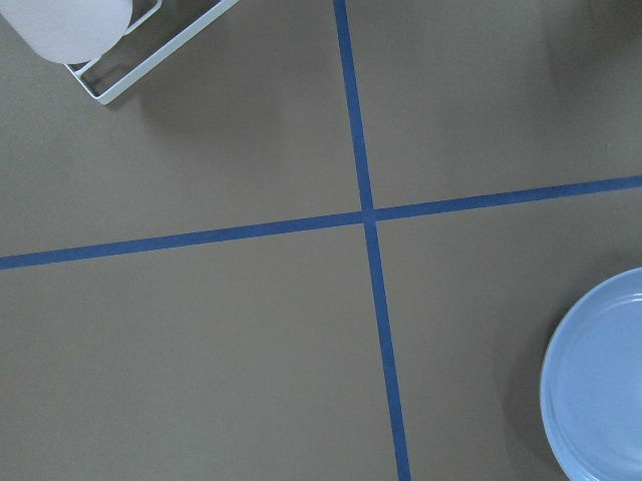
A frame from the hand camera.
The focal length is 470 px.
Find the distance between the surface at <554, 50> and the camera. 39.2 cm
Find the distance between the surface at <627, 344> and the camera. 37.7 cm
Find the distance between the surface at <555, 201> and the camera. 38.6 cm
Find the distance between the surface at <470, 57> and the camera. 39.1 cm
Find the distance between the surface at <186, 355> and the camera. 37.6 cm
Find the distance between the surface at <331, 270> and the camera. 38.0 cm
